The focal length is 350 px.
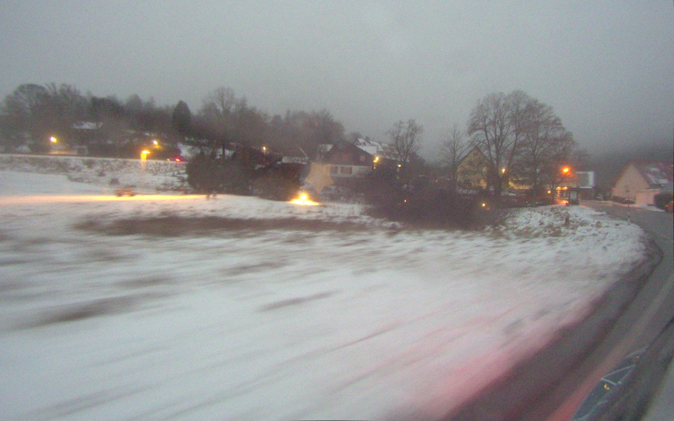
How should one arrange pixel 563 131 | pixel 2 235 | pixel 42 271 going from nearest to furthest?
pixel 42 271, pixel 2 235, pixel 563 131

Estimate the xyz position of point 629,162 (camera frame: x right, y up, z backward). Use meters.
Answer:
(62.88, 8.95, -73.64)

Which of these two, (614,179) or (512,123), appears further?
(614,179)

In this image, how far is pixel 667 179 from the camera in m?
67.0

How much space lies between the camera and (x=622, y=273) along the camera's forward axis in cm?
805

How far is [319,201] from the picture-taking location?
184 feet

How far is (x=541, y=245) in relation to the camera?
1212 centimetres

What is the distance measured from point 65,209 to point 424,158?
200 feet

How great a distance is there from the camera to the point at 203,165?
55.3 meters

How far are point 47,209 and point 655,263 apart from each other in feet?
102

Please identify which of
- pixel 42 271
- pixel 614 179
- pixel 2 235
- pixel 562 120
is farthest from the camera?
pixel 614 179

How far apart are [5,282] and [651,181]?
92.8 m

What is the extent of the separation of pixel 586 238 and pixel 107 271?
1831 centimetres

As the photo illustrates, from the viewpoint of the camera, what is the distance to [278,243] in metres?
10.7

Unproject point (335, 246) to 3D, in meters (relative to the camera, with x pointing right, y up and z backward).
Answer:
(0.08, -1.12, -10.30)

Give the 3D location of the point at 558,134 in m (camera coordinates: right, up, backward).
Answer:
(40.99, 12.50, -63.19)

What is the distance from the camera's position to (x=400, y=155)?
70.1 meters

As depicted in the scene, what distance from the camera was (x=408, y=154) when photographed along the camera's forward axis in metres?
71.3

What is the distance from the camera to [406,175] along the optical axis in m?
70.1

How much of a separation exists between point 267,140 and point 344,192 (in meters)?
16.2

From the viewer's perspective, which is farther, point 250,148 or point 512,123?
point 512,123

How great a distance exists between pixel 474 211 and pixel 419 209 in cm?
491
